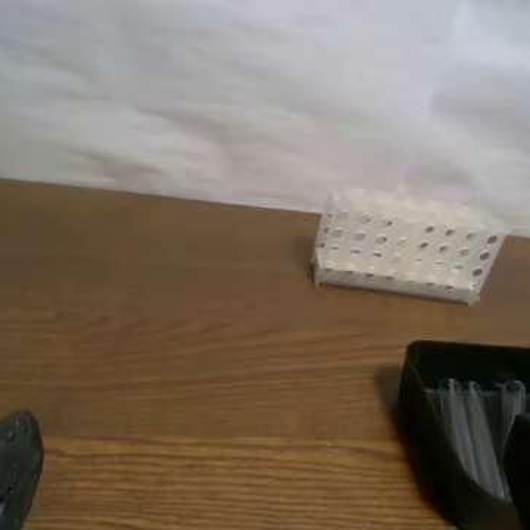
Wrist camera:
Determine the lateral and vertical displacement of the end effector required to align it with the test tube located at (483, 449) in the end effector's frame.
right 13.9 cm / down 18.9 cm
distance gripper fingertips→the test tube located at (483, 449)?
29.5 cm
